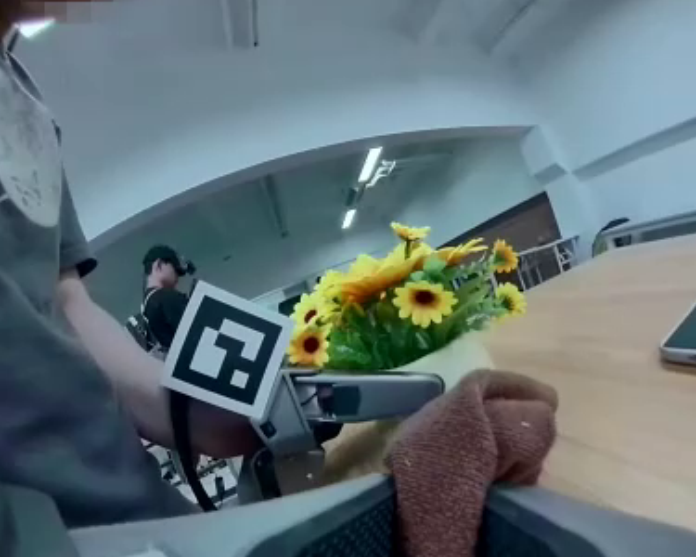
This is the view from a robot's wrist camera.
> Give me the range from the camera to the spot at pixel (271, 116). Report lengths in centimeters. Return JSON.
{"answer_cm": 228.9}
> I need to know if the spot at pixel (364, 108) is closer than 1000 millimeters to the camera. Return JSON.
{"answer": false}
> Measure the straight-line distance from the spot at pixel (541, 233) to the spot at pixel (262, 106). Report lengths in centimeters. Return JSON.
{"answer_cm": 348.3}
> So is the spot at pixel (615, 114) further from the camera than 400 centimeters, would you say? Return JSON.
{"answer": false}
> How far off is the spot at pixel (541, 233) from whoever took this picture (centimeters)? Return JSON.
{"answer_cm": 322.7}
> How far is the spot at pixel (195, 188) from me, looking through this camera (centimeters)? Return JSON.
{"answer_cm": 216.0}
